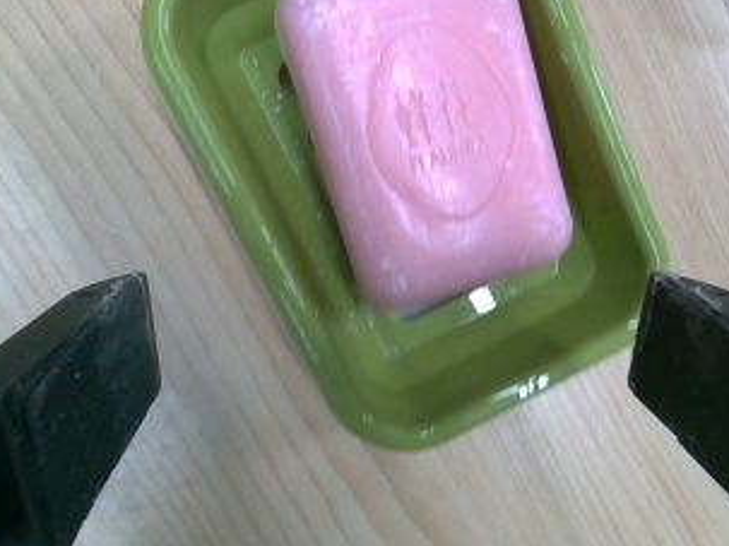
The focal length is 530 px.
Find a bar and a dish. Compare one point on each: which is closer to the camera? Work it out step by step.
Bar: at (422, 147), depth ≈ 11.3 cm
Dish: at (398, 388), depth ≈ 14.0 cm
Depths: 11.3 < 14.0
Closer: bar
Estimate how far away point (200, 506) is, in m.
0.16
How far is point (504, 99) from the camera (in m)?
0.11
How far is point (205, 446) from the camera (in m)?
0.16
